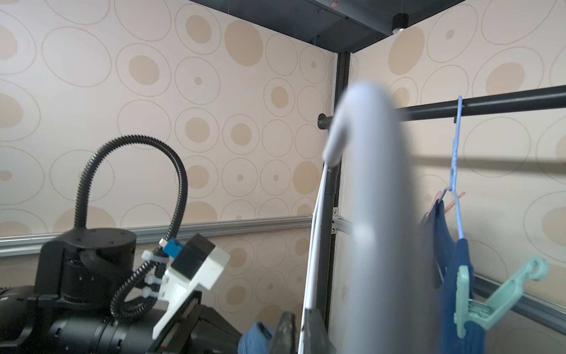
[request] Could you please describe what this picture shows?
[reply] A black robot arm is on the left and a blurry pale grey object is close to the camera, with dark blue fabric hanging near a black rail on the right.
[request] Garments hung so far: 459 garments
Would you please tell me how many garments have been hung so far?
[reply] So far, 459 garments have been hung.
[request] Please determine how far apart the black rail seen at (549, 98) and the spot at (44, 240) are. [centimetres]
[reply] The distance is about 78.6 centimetres.
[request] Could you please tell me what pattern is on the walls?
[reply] Beige circles and rings
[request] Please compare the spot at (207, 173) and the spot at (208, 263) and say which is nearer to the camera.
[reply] It's the spot at (208, 263).
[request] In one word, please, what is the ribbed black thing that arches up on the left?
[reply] Hose
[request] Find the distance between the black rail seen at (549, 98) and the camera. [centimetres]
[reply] Looks like 20.1 centimetres.
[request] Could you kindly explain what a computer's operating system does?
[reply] It manages the computer's hardware and lets other programs run on it.
